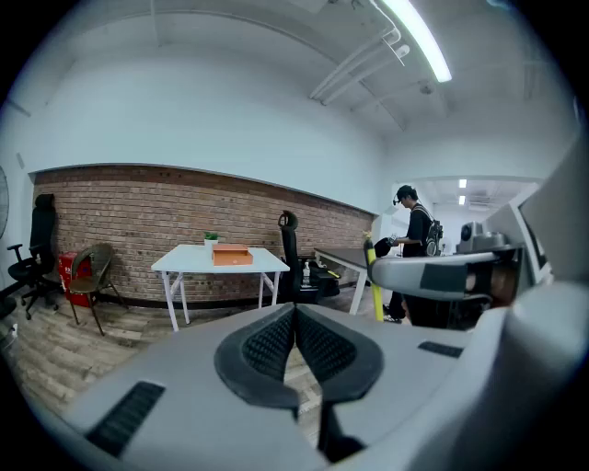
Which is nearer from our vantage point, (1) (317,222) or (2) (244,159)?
(2) (244,159)

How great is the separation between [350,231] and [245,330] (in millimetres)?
2461

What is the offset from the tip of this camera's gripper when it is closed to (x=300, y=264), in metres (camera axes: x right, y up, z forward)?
(0.049, -0.238, 1.266)

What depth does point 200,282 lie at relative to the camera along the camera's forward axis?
1.302 meters

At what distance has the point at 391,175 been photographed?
2.359 m

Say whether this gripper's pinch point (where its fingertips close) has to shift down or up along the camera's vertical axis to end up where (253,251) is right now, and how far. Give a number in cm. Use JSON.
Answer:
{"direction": "down", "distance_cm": 9.3}

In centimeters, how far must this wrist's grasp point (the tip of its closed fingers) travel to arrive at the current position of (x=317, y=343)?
3.8

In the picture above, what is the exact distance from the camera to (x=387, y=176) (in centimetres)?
241.5

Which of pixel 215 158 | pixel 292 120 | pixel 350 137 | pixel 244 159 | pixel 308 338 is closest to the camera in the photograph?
pixel 308 338

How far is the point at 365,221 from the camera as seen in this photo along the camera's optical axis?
2521 mm

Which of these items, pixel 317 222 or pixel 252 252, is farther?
pixel 317 222

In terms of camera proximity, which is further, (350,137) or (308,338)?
(350,137)

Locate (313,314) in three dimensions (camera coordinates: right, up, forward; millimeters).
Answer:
(13, -56, 91)

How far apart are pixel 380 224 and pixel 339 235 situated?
1.058 m

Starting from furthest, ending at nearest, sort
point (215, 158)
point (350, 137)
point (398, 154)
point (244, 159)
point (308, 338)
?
1. point (398, 154)
2. point (350, 137)
3. point (244, 159)
4. point (215, 158)
5. point (308, 338)

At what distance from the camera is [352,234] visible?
234.7 centimetres

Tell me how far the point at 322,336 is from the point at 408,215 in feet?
12.420

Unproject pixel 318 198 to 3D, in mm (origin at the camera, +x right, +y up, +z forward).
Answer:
(336, 521, 1888)

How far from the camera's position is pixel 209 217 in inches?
49.96

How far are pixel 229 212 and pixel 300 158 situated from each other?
3.344ft

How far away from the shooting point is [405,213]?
2.687m

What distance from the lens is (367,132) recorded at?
6.888ft

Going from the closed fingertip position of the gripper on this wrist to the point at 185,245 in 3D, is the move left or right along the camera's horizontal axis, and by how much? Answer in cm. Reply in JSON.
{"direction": "left", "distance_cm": 98.4}

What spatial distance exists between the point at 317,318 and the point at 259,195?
1.552m

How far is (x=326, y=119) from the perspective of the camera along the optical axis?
5.333 ft

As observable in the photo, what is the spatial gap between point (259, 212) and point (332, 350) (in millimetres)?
1545

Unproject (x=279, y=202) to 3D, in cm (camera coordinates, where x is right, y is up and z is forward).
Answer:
(-18.3, 38.8, 161.9)
